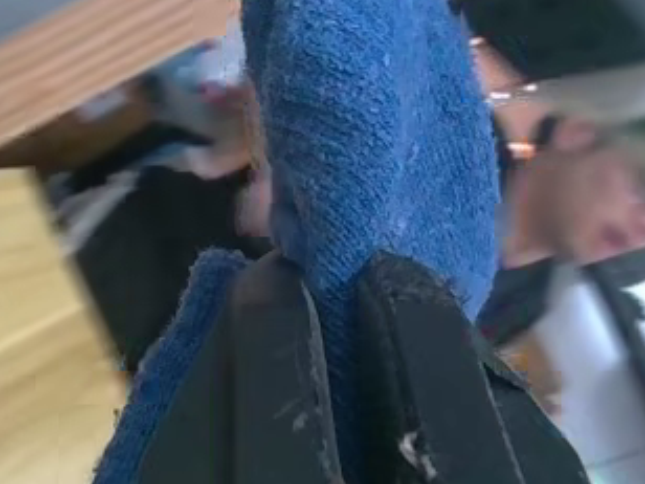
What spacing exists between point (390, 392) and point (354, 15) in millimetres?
47

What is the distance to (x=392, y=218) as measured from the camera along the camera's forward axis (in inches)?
3.78

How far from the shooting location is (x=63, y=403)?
42.2 centimetres

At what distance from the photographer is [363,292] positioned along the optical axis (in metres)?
0.085

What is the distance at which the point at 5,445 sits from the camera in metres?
0.356

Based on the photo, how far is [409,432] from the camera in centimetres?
6.6

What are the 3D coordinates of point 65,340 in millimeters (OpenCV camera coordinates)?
(-144, 55, 452)

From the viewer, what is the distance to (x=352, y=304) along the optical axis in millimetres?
88

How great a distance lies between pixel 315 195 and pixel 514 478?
39mm

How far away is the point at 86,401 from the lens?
1.465ft

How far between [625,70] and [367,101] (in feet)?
0.327

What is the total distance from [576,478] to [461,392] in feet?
0.036

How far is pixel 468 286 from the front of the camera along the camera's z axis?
0.114 metres

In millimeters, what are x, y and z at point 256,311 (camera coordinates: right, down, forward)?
(-7, 7, 80)

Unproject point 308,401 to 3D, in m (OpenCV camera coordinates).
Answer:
(-0.001, 0.013, 0.069)

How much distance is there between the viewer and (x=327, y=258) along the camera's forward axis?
8.9 cm
